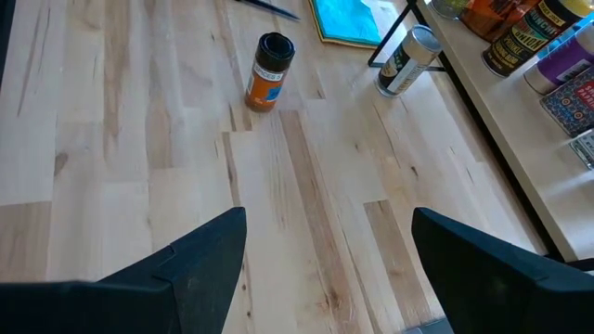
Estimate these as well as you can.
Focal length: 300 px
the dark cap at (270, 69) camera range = 0.361 metres
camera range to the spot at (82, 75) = 0.373 metres
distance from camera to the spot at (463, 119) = 0.582 metres
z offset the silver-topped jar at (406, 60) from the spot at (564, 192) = 0.140 metres
